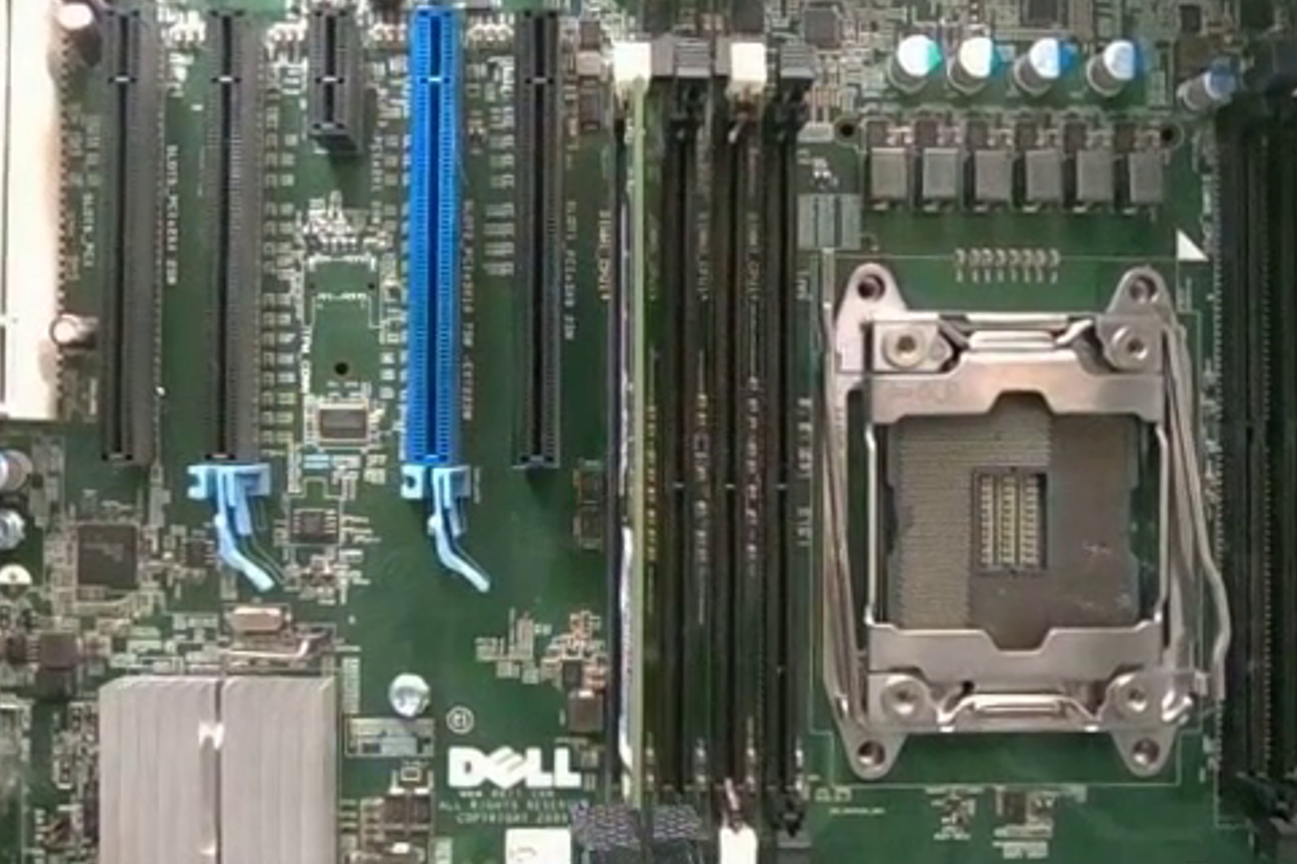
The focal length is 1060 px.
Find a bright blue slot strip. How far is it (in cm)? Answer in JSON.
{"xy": [434, 230], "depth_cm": 21.0}
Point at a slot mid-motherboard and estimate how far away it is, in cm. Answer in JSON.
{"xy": [539, 647], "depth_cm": 21.7}
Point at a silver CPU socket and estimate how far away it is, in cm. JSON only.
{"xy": [1018, 515], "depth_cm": 21.6}
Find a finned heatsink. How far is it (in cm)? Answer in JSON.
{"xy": [219, 784], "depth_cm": 20.7}
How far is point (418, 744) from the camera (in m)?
0.216
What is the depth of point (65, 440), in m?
0.217
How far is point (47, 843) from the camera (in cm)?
21.4
